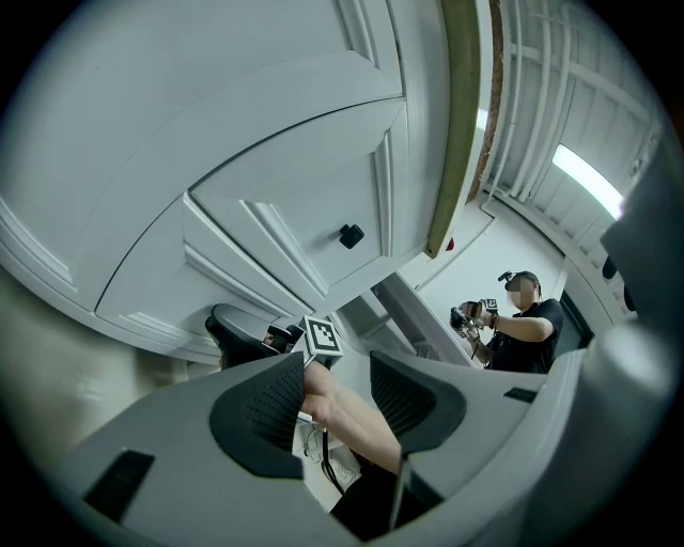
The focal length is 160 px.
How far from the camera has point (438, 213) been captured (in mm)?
293

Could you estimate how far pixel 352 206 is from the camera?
0.631 ft

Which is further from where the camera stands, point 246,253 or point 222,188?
point 246,253

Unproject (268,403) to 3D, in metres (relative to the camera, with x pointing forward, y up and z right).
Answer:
(0.066, -0.069, -0.037)

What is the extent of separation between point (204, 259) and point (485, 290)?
188.6 cm

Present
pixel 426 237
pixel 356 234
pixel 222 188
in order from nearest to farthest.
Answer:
pixel 222 188 → pixel 356 234 → pixel 426 237

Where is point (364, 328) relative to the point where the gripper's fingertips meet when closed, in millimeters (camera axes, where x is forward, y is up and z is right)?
(1096, -389, 189)

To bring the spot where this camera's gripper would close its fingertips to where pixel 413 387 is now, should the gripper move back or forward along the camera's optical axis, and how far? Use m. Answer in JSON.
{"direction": "back", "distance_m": 0.044}

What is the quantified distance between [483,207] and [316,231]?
2715mm

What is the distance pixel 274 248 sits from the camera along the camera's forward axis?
0.178m

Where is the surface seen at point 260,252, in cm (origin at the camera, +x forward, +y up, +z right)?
(17.4, 2.2, -9.2)

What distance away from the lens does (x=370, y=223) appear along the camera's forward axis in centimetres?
23.0

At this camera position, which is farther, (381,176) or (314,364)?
(314,364)

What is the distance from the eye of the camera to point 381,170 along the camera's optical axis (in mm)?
167

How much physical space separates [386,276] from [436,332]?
0.353 metres

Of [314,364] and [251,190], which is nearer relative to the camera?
[251,190]

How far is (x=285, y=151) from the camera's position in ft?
0.380

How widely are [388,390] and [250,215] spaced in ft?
0.606

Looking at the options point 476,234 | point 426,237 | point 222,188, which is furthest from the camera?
point 476,234

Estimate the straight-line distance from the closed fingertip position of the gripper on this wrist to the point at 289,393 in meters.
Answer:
0.053

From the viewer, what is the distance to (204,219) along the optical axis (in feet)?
0.394

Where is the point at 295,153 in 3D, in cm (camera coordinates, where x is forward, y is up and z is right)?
(12.1, 10.5, -3.9)

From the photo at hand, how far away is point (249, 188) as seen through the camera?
124 mm

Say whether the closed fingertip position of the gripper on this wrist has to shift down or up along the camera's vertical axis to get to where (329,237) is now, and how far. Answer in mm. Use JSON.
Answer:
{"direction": "up", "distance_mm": 100}

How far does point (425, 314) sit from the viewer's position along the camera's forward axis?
0.553 m

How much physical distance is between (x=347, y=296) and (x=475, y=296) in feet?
4.984

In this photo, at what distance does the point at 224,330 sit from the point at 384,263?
1.013ft
